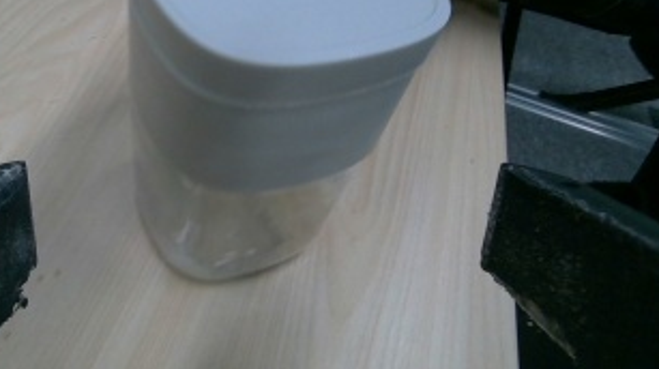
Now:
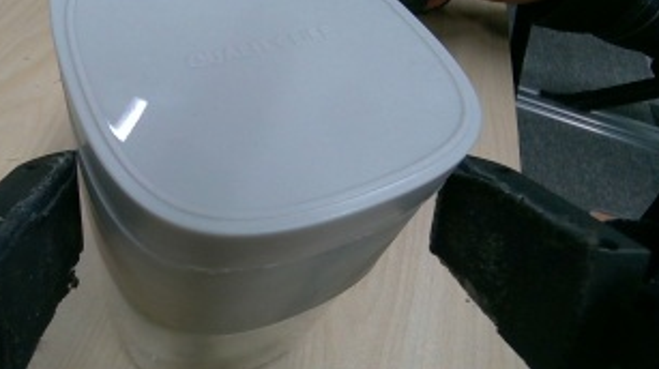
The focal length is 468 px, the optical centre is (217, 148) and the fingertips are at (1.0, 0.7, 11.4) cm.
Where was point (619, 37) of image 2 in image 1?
[594, 14]
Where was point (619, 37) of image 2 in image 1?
[594, 14]
